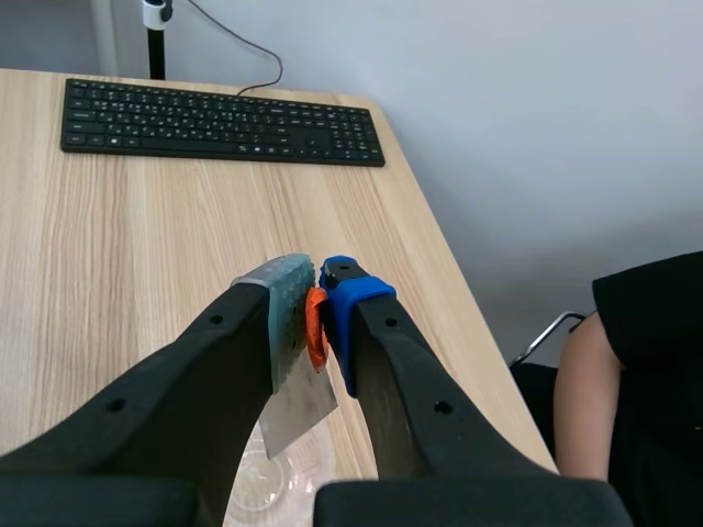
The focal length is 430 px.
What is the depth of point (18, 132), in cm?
48.4
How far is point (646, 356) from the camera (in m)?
0.570
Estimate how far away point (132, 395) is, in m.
0.065
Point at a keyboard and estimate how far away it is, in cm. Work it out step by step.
Pixel: (123, 120)
Opposite edges: (63, 115), (374, 130)
Size in pixels = sqrt((374 - 63)**2 + (130 - 115)**2) = 311 px
Real size ~ 40.9 cm
Distance = focal length * real size / size in pixels = 430 * 40.9 / 311 = 56.5 cm
